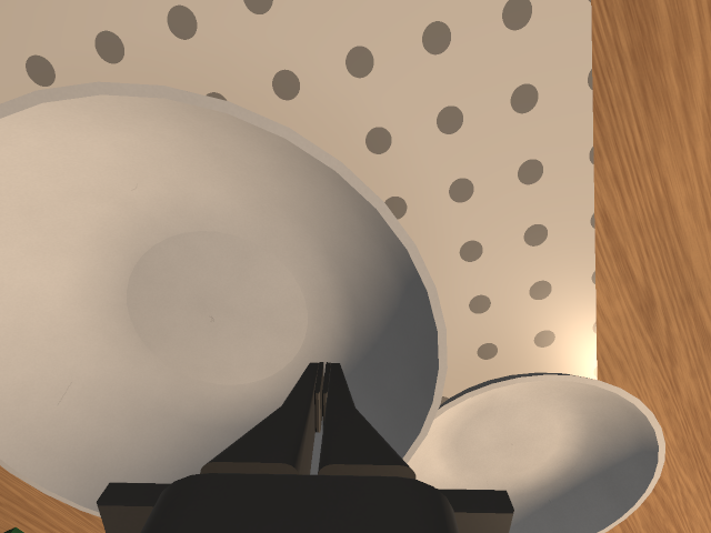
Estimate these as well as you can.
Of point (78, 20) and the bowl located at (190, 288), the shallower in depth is point (78, 20).
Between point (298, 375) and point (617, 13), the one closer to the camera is point (617, 13).
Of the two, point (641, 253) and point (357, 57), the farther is point (641, 253).
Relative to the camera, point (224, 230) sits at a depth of 15.5 centimetres.
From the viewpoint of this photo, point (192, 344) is 17.8 centimetres away.
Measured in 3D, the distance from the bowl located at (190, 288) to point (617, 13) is 19.0 centimetres.
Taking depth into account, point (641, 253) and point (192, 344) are 20.6 centimetres apart.
